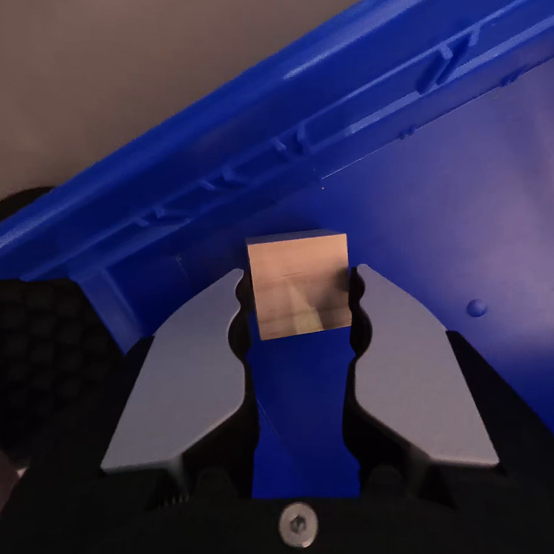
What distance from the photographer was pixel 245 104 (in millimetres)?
68

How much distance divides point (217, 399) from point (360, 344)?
0.162 ft

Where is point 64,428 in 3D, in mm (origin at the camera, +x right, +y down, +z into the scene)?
(-119, 88, 199)

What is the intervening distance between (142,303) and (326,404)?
0.113m

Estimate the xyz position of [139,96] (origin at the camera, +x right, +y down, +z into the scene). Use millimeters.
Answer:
(-65, -87, 174)

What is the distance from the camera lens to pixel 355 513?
1.92 inches

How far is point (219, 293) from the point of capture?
11.3 centimetres

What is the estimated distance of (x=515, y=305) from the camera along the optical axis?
15.8 cm

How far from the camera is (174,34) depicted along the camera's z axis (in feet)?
0.541

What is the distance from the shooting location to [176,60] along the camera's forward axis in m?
0.167

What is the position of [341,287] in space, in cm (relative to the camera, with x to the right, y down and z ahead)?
(2.7, 0.5, 13.3)

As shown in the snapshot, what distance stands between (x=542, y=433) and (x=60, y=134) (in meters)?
0.228

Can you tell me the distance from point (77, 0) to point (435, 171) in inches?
7.24

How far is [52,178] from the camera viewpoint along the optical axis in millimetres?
190

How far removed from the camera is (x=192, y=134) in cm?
7.1

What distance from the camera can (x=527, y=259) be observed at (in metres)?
0.153
